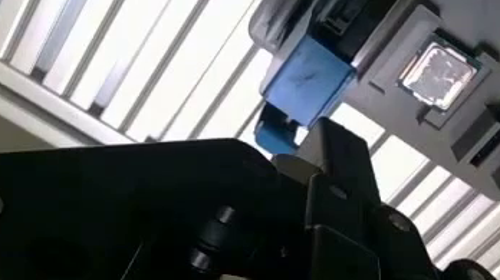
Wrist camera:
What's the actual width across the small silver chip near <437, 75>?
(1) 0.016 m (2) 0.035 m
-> 2
